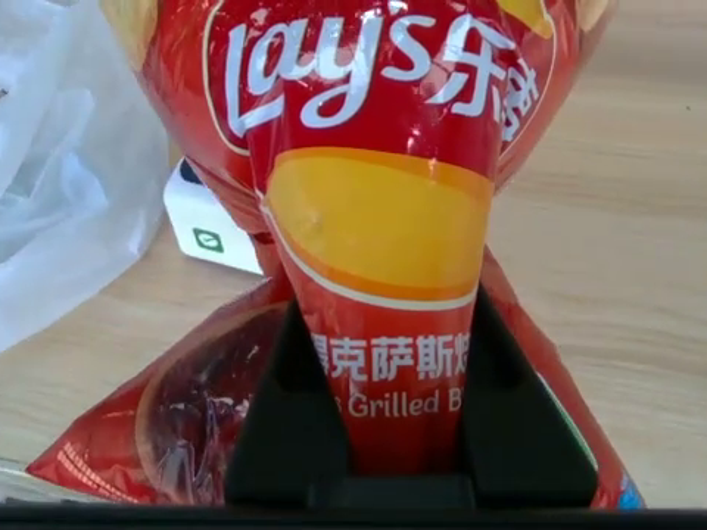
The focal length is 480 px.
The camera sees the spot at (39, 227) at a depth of 23.3 cm.
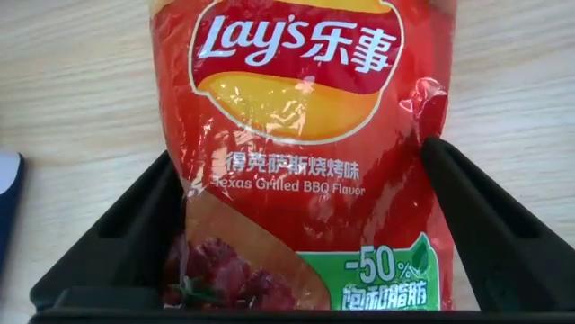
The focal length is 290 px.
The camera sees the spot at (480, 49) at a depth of 18.2 cm.
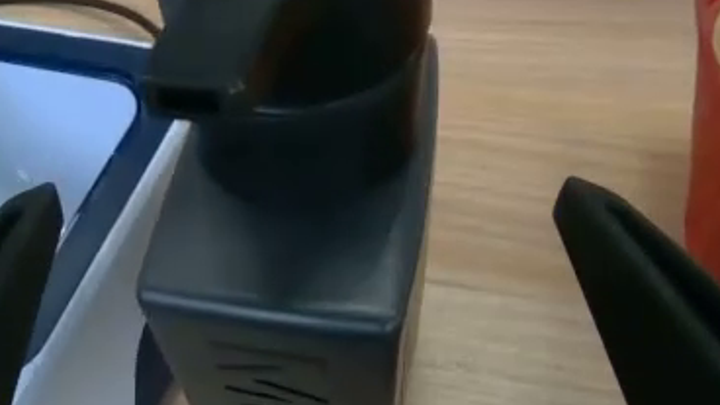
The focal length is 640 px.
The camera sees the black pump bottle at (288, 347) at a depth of 9.3 cm.
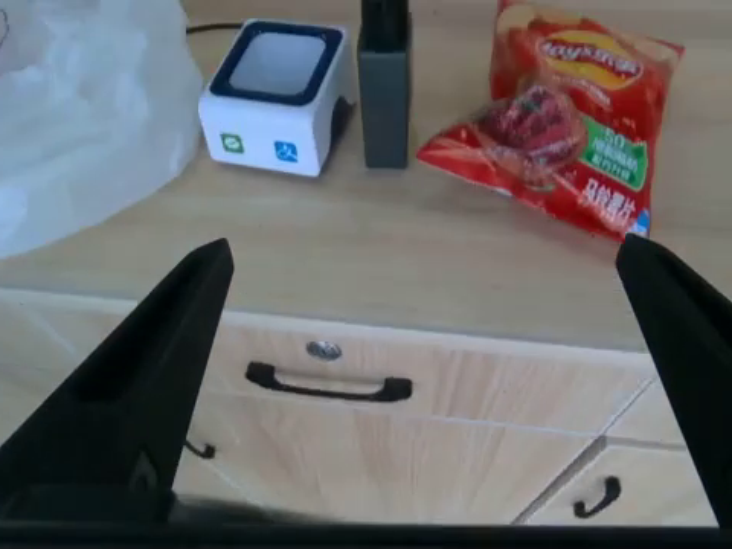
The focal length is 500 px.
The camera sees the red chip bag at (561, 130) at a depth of 35.5 cm.
